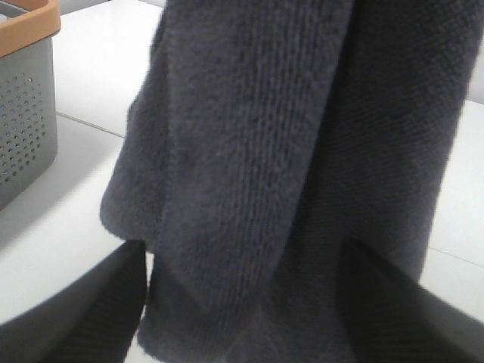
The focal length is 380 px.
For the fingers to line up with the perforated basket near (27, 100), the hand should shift 0.207 meters to the left.
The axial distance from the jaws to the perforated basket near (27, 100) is 0.282 meters.
